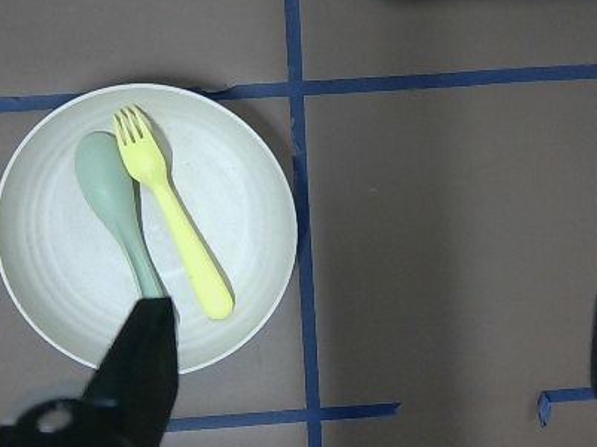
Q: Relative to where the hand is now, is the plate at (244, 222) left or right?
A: Left.
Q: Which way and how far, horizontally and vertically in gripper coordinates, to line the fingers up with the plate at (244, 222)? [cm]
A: Left 7.9 centimetres, down 8.2 centimetres.
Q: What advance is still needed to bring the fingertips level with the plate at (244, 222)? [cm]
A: 31.4 centimetres.
